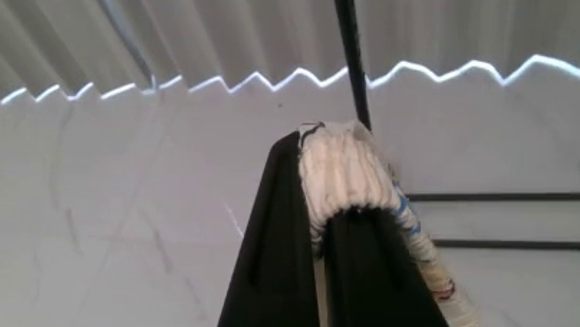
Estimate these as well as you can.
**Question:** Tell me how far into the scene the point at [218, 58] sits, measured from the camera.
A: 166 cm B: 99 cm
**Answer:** A

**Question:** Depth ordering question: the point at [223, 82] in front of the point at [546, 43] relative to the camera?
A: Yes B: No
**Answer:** B

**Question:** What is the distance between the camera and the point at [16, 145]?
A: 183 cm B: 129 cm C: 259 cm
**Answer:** A

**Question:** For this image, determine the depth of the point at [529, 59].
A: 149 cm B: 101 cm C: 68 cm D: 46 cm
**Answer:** A

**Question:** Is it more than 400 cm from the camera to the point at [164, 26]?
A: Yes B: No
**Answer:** B

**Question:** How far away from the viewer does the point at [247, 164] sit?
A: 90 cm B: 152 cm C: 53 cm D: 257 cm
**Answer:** B

